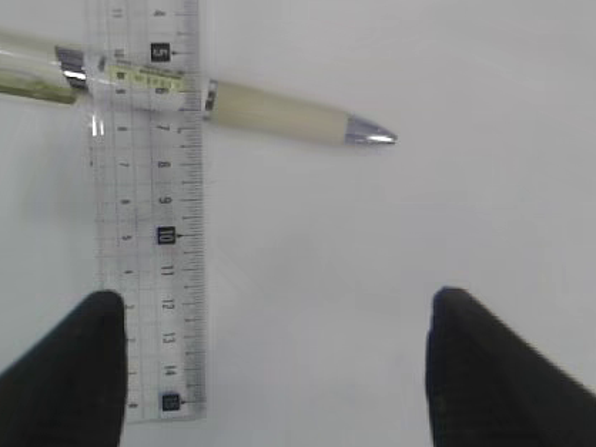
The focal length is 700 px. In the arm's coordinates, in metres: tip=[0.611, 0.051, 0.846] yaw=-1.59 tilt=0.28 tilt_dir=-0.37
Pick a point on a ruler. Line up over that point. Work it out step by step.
Ruler: pixel (141, 61)
Spot straight below the gripper: (247, 235)
Gap right in the picture ≈ -0.029 m
Gap up in the picture ≈ 0.049 m
Picture right, in the arm's axes = (cos(yaw), sin(yaw)) = (cos(-1.59), sin(-1.59)) = (-0.019, -1.000)
Picture up, in the arm's axes = (-sin(yaw), cos(yaw)) = (1.000, -0.019)
Move = gap right × picture right + gap up × picture up = -0.029 × (-0.019, -1.000) + 0.049 × (1.000, -0.019) = (0.050, 0.028) m
Goal = tip + move = (0.611, 0.051) + (0.050, 0.028) = (0.661, 0.079) m
Distance to move = √(0.050² + 0.028²) = 0.057 m
Lined up already (within 0.02 m)? 0.057 ≥ 0.02, so no
